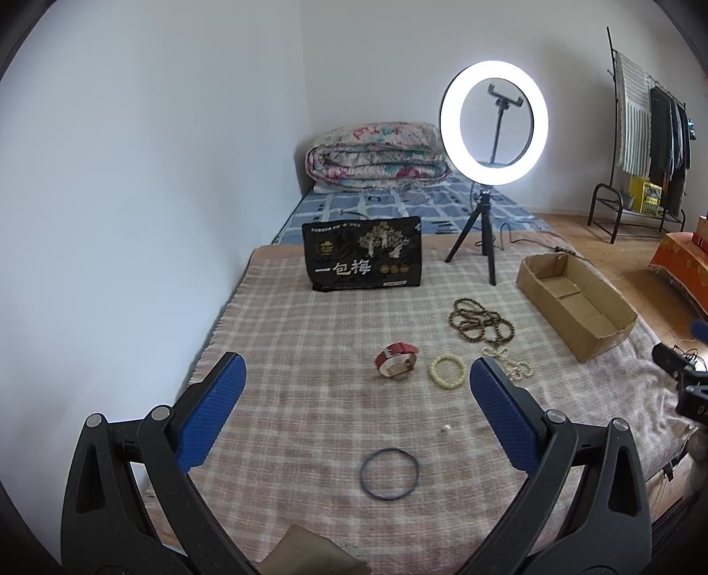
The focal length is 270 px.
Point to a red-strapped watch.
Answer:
[396, 360]

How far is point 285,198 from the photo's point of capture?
105.7 cm

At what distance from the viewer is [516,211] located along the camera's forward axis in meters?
0.96

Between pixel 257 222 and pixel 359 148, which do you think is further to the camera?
pixel 359 148

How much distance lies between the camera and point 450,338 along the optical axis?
1.412ft

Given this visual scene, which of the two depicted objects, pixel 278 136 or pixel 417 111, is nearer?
pixel 278 136

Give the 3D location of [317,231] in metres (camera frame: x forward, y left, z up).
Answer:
(0.527, 0.073, 0.094)

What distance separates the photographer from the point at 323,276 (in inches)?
22.08

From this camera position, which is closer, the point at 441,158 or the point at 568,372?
the point at 568,372

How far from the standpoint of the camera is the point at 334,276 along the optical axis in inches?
22.13

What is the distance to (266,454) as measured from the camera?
0.934ft

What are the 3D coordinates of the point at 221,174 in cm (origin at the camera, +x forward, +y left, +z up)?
(54.8, 30.9, 24.4)

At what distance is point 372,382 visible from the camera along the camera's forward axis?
0.37 m

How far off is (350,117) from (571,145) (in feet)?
5.66

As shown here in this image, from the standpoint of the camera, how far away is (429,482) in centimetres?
24.1

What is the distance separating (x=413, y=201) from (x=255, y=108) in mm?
715

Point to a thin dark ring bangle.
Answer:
(389,473)

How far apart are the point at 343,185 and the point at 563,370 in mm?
1182

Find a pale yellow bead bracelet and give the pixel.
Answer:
[448, 372]

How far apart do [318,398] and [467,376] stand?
8.62 inches
